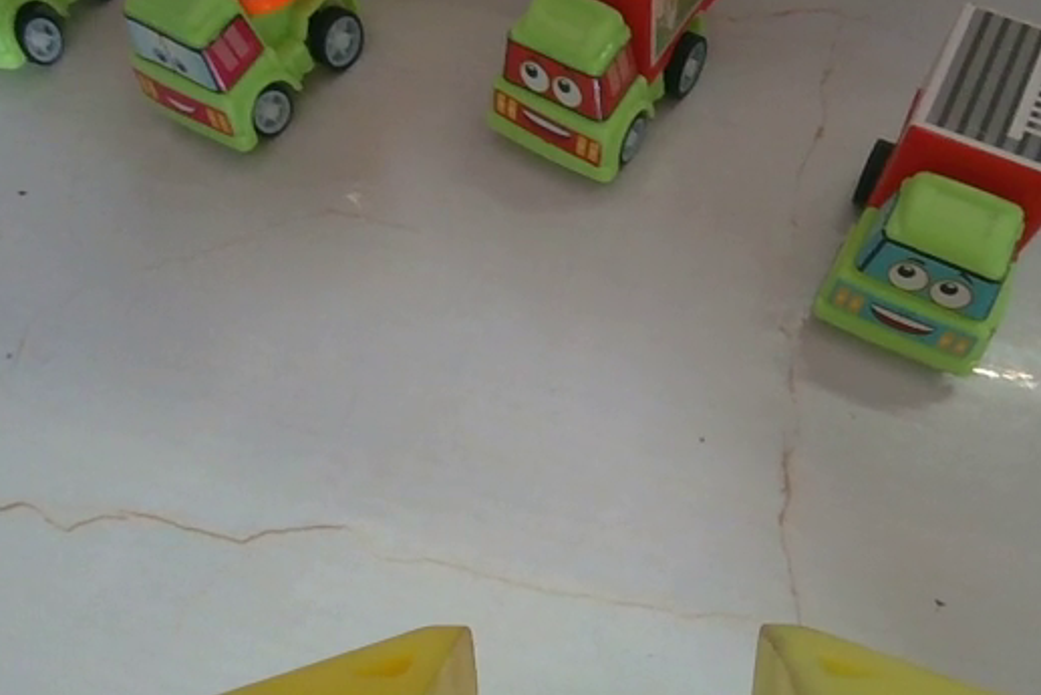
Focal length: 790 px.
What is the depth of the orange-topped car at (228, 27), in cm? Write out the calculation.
Real size: about 4.6 cm
Endpoints: (127, 27), (363, 27)
Size in pixels = 363 - 127 = 236 px
Distance = focal length * real size / size in pixels = 790 * 4.6 / 236 = 15.4 cm
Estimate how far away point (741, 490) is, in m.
0.137
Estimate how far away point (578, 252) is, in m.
0.156
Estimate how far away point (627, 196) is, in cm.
16.1
